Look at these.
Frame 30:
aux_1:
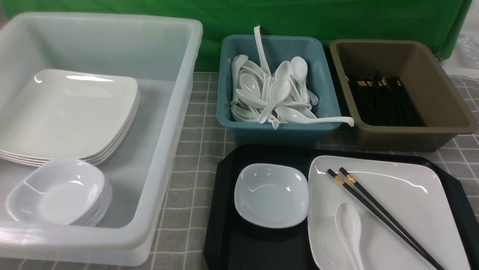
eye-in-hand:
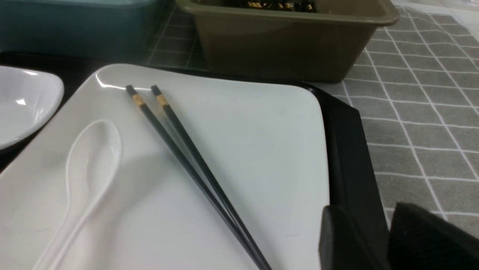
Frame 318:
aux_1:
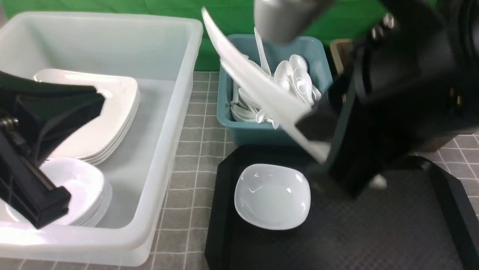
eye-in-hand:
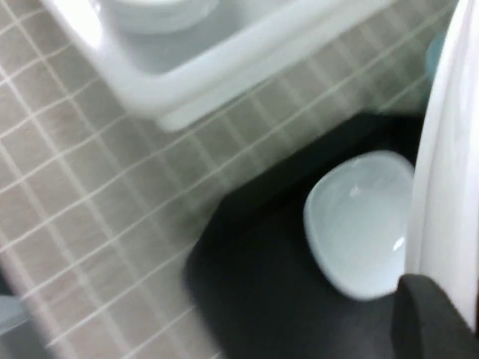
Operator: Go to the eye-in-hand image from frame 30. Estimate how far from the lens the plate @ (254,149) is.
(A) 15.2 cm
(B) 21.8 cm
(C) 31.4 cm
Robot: (C) 31.4 cm
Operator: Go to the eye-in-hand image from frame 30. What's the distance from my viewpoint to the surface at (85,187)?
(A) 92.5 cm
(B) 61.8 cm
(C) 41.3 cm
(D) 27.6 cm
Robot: (D) 27.6 cm
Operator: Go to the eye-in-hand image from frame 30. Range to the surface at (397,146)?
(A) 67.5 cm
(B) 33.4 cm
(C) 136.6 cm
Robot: (B) 33.4 cm
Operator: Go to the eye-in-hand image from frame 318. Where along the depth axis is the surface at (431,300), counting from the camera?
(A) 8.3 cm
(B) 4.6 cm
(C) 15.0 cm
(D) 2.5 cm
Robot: (A) 8.3 cm
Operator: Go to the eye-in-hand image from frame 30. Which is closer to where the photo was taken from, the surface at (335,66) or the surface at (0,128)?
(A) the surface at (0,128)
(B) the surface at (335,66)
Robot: (A) the surface at (0,128)
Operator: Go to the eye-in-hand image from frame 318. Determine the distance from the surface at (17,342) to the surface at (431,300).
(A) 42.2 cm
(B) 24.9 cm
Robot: (A) 42.2 cm
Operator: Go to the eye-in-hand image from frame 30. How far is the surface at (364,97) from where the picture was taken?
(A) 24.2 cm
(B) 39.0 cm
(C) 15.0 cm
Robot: (B) 39.0 cm
